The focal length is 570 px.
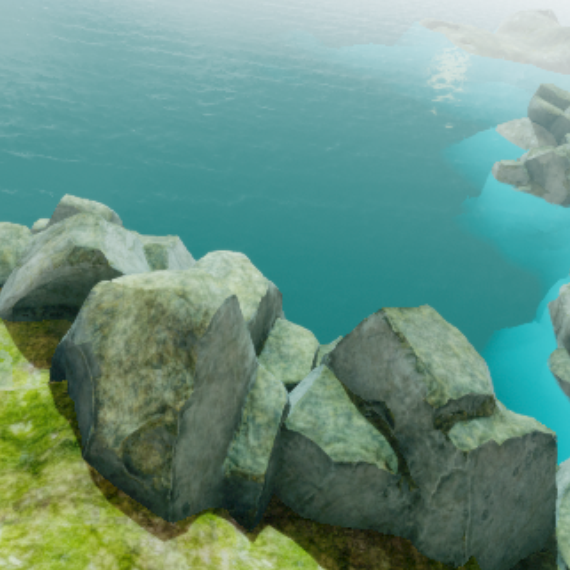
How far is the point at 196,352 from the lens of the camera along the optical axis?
14.1 m

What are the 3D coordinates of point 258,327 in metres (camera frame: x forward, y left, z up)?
(18.24, 0.75, -1.25)

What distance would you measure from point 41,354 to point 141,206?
28421 mm

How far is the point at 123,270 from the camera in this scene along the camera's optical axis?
1841cm

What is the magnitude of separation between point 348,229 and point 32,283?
45330mm

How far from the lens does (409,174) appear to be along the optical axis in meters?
59.6

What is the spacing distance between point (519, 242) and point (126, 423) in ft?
129

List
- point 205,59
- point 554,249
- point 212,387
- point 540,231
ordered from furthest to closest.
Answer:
point 205,59, point 540,231, point 554,249, point 212,387

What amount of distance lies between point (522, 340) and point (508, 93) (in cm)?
4796

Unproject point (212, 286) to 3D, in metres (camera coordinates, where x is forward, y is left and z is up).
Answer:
(14.97, 1.80, 0.03)

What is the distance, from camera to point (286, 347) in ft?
62.6

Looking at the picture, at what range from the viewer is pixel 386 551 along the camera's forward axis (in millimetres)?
15359

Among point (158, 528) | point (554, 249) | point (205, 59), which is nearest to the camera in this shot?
point (158, 528)

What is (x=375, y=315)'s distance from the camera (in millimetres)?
17001

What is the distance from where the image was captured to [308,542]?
15.2 meters

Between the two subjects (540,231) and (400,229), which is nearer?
(540,231)

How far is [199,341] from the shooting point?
14.2m

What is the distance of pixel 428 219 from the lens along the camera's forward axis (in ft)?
185

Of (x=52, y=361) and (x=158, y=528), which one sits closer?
(x=158, y=528)

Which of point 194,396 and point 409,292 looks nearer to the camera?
point 194,396

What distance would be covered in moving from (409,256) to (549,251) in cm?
1569

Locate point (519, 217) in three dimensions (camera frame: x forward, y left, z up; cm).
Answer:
(4478, -1940, 563)

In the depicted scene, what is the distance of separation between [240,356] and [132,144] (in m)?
39.0
